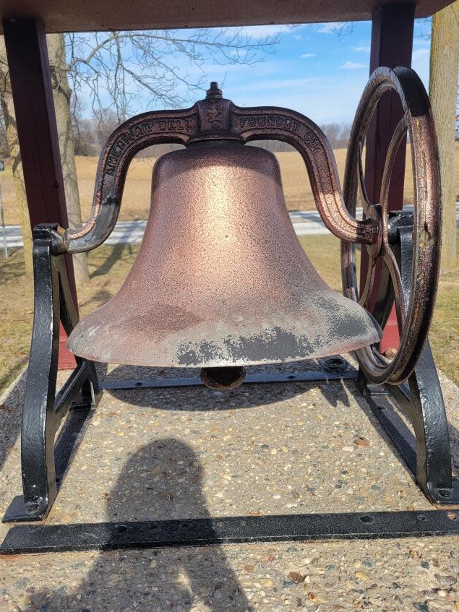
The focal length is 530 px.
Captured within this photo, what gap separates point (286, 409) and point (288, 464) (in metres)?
0.53

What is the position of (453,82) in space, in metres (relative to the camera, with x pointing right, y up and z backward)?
(2.46, 2.46, -5.85)

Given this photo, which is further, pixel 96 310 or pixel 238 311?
pixel 96 310

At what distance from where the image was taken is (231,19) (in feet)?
8.99

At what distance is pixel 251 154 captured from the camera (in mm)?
1645

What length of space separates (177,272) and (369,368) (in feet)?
3.21

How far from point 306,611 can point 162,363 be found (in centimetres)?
91

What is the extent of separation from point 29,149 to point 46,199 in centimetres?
28

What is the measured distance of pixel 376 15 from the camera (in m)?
2.70

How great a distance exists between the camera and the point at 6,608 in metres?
1.58

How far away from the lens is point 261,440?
2.50 meters

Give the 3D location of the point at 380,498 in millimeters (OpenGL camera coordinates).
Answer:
(578, -737, -2035)

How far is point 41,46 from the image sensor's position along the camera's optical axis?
266cm

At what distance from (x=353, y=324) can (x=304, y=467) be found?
3.35 ft

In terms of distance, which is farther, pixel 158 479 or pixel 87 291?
pixel 87 291

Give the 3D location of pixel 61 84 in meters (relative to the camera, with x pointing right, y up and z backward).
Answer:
(-1.99, 2.64, -6.23)

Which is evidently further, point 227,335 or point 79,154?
point 79,154

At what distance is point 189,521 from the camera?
1897mm

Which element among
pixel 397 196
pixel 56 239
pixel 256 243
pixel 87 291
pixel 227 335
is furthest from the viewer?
pixel 87 291

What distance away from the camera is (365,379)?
2.85 meters

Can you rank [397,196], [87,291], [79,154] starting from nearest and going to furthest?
[397,196] < [87,291] < [79,154]

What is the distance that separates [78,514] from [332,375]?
66.6 inches

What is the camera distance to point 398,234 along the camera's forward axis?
1.93 m
